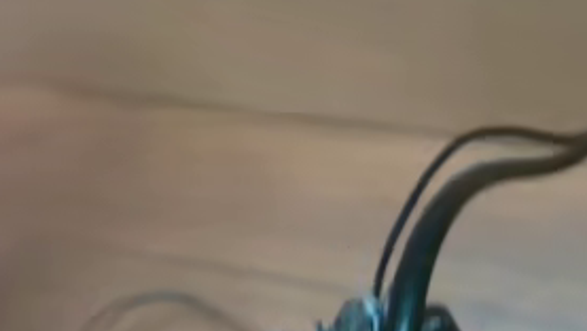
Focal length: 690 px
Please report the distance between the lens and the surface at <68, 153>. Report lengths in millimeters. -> 768
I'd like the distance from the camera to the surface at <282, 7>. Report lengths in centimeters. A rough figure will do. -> 58
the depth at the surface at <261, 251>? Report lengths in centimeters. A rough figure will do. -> 66
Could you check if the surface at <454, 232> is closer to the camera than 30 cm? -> Nope
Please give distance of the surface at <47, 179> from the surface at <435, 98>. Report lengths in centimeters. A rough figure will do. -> 41
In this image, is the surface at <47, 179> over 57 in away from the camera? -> Nope
